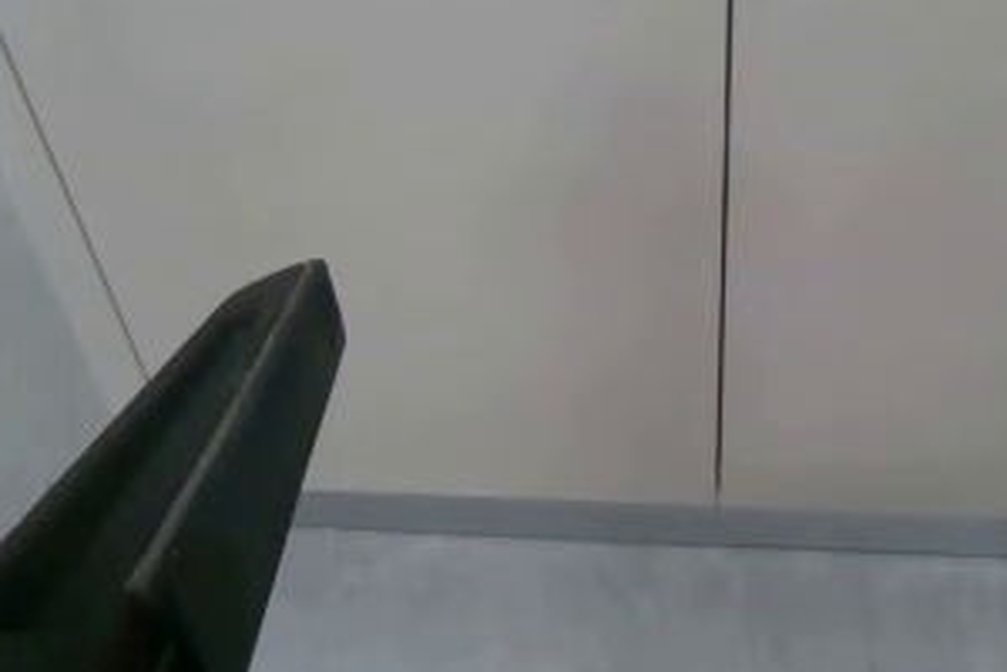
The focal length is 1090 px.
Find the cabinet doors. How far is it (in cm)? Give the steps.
Pixel: (706, 92)
Edge pixels: (35, 112), (723, 112)
Span in the image = 723 − 35 = 688 px
Actual span ≈ 40.3 cm
Distance = focal length × actual span ÷ span in the image = 1090 × 40.3 ÷ 688 = 63.8 cm
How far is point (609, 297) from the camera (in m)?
0.710
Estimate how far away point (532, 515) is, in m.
0.949
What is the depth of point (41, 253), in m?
0.707
